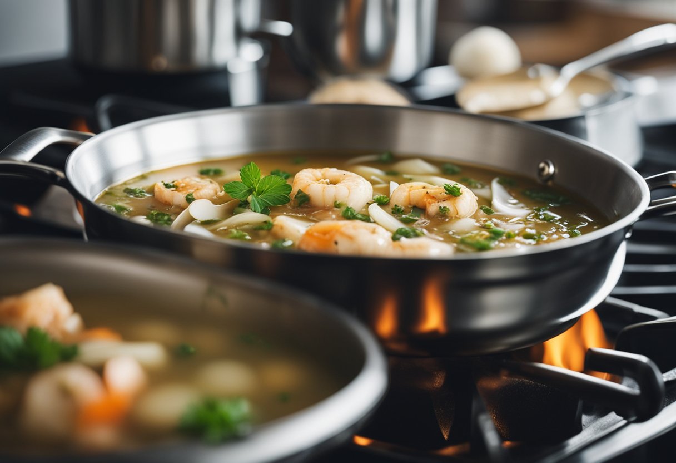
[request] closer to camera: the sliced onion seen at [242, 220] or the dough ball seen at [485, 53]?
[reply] I'd say the sliced onion.
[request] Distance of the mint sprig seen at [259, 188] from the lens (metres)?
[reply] 0.577 m or so.
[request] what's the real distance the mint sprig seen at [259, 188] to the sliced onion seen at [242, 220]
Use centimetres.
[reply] I get 2.2 cm.
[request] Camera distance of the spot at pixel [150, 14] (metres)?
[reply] Somewhere near 0.808 m.
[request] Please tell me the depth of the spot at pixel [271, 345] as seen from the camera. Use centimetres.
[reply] I'd estimate 44.1 cm.
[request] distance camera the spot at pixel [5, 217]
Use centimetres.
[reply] It's about 72.8 cm away.
